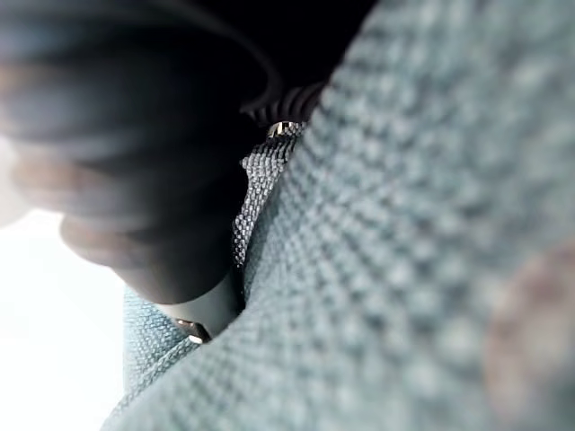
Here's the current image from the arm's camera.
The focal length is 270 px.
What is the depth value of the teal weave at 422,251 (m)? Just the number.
0.029

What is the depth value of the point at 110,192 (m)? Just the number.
0.042

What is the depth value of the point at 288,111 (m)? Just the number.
0.077

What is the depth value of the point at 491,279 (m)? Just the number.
0.026

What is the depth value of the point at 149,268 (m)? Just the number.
0.053

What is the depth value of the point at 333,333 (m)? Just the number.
0.030

